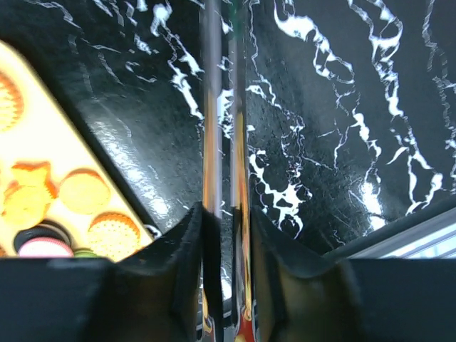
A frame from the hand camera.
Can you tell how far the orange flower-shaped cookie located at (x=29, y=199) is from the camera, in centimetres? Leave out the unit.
23
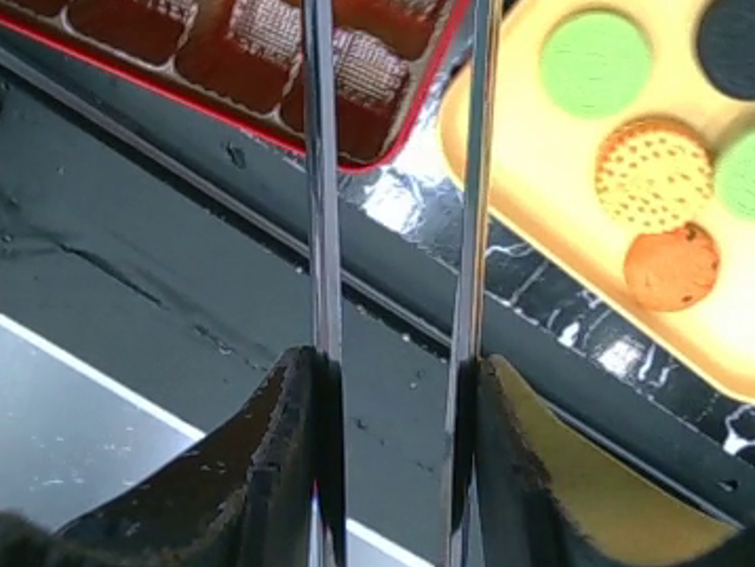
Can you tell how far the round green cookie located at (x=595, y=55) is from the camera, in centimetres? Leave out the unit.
32
